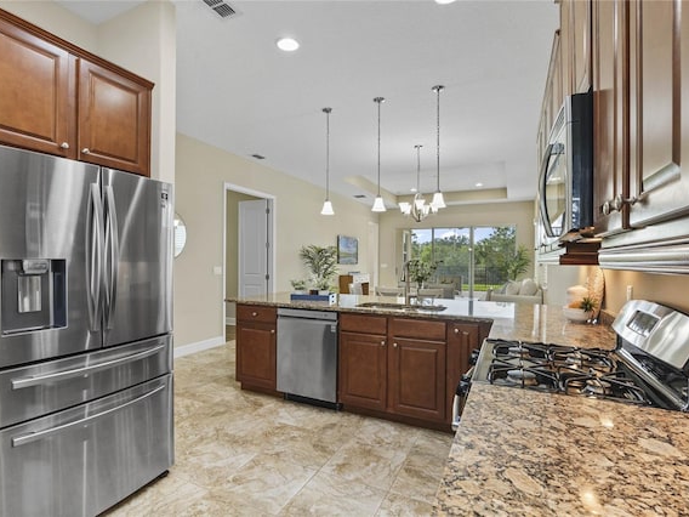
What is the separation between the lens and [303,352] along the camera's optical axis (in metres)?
3.27

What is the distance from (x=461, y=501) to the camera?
2.04 feet

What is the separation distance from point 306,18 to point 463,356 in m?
2.52

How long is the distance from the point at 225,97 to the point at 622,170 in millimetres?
3838

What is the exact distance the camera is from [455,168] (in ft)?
23.5

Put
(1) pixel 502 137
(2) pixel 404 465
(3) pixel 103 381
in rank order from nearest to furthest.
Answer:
(3) pixel 103 381 < (2) pixel 404 465 < (1) pixel 502 137

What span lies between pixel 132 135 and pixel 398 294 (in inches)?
156

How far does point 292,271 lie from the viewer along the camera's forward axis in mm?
7258

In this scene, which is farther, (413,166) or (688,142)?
(413,166)

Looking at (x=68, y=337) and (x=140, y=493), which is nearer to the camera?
(x=68, y=337)

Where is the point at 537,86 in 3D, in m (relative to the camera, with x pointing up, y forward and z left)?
(1.59, 3.70, -1.78)

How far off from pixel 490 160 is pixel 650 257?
635 centimetres

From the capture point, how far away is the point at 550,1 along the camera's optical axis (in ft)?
8.17

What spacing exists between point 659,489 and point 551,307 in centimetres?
288

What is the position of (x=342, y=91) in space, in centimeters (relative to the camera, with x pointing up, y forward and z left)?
(160, 378, 2)

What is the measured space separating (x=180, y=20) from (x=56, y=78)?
1.15 m

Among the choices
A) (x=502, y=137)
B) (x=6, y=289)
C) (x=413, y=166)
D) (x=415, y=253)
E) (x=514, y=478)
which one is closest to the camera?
(x=514, y=478)

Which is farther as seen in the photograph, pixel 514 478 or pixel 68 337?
pixel 68 337

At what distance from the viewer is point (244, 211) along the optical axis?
6.94m

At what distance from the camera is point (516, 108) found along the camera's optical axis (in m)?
4.24

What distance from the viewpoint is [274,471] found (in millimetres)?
2287

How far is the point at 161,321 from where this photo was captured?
83.4 inches

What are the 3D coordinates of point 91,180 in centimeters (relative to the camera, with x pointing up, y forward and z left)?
(36, 175, 115)
